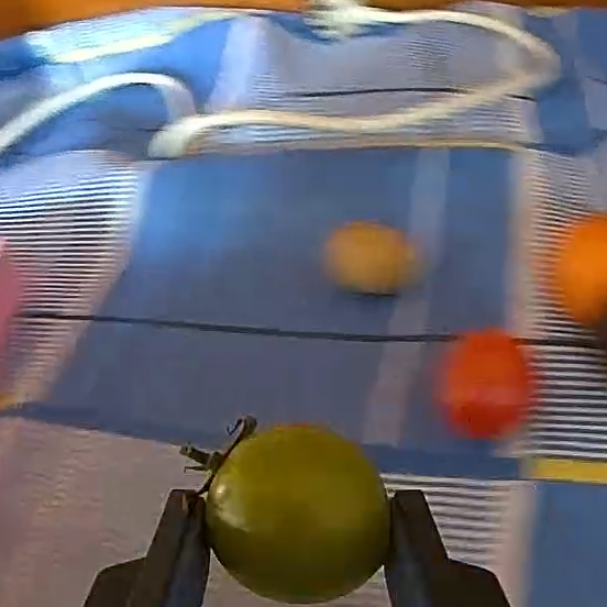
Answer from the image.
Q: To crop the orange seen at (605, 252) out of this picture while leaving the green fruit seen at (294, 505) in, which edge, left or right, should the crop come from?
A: Right.
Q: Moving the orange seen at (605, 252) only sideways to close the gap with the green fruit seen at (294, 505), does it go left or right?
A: Left.
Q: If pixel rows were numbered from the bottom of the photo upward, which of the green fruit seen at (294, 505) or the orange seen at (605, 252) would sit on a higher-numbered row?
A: The orange.
